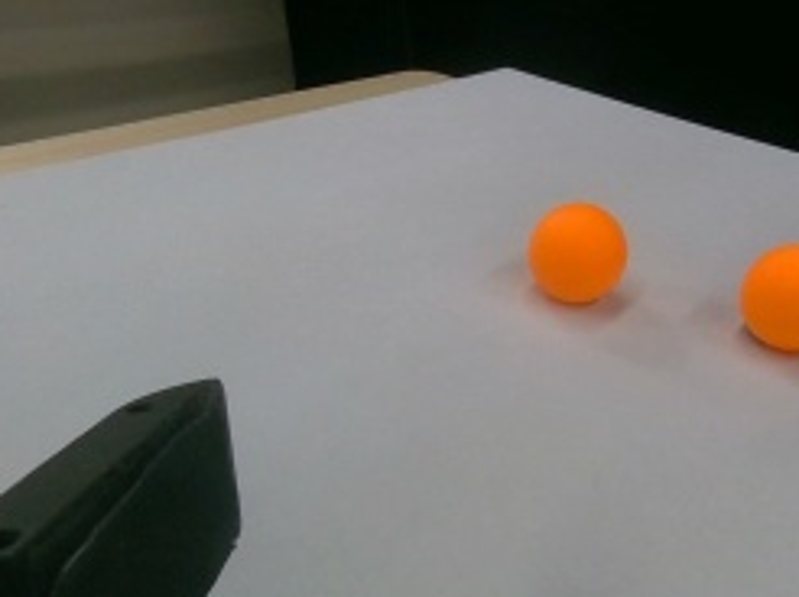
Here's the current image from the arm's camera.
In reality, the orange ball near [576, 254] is 4 cm wide.
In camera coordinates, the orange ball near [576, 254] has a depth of 27 cm.
